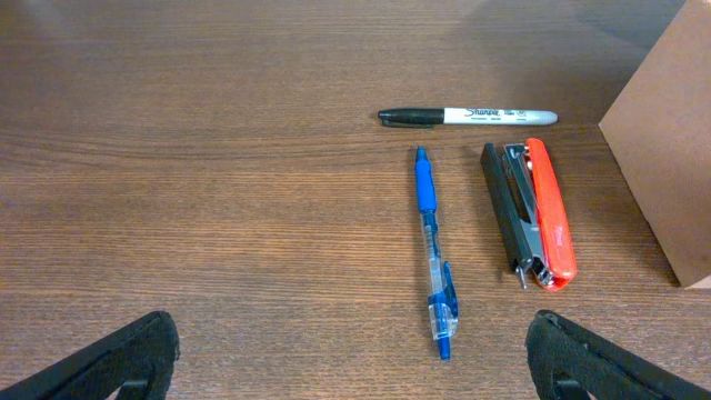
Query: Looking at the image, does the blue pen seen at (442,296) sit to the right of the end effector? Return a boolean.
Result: true
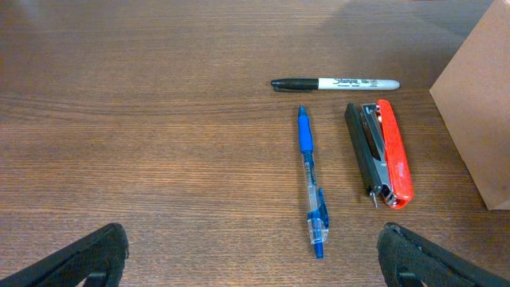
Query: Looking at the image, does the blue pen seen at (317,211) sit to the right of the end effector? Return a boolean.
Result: true
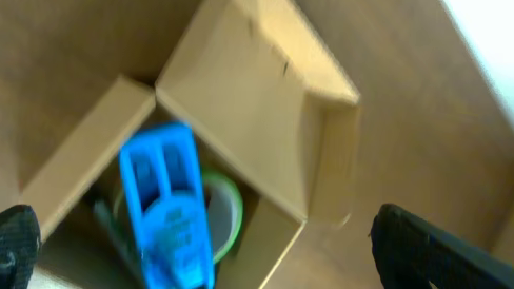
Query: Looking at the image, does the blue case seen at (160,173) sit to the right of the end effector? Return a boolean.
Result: false
